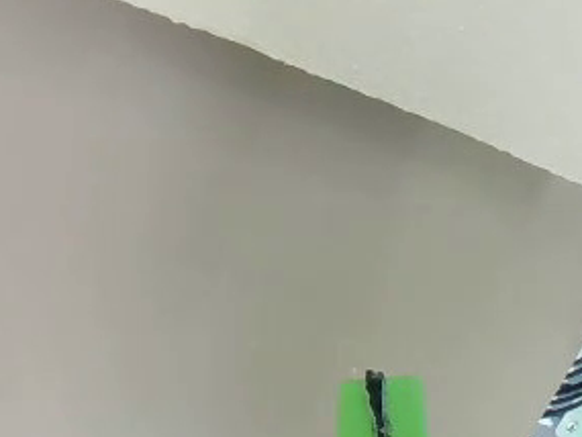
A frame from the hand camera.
Need depth of point <319, 389> from the camera. In cm, please. Digits only.
45.3
100cm: is point <86, 411> farther than that from the camera?
No.
If I'm looking through this camera, how far away is point <58, 256> (cm)? Digits only.
42.0
